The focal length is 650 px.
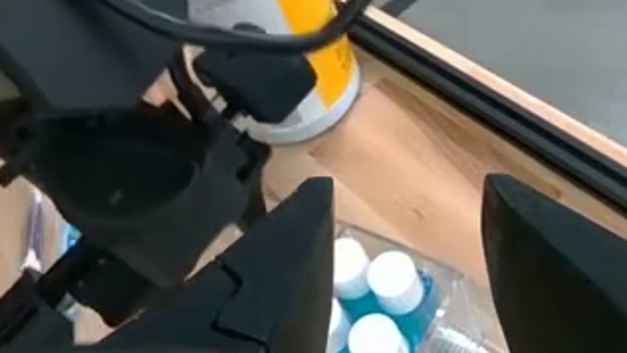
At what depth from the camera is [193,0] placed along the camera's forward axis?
15.15 inches

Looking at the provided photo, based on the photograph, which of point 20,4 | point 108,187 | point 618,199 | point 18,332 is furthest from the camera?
point 618,199

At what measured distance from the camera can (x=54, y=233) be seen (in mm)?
524

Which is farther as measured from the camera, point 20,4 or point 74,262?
point 74,262

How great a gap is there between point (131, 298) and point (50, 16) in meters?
0.145

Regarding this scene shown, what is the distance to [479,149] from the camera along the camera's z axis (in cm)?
43.6

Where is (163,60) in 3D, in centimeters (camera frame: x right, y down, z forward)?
(-4.6, -3.6, 20.1)

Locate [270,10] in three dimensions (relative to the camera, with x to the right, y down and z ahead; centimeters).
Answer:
(-2.6, -10.4, 39.8)

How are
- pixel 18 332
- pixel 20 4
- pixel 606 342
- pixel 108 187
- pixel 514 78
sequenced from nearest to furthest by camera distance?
pixel 606 342 < pixel 20 4 < pixel 108 187 < pixel 18 332 < pixel 514 78

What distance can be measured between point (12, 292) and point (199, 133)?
0.391ft

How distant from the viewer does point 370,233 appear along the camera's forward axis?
0.429 meters

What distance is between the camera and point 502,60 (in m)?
1.572

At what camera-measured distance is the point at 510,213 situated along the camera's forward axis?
9.6cm

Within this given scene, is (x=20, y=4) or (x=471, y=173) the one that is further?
(x=471, y=173)

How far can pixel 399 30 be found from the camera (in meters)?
0.515

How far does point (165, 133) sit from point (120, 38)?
49 mm

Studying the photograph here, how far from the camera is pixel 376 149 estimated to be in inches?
18.38

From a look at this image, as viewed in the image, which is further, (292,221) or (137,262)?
(137,262)

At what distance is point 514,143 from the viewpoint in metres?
0.428

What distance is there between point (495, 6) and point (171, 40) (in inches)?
64.27

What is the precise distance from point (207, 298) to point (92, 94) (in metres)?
0.135

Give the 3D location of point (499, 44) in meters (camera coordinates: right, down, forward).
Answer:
(0.477, -0.338, 1.607)

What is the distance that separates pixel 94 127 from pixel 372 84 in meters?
0.303
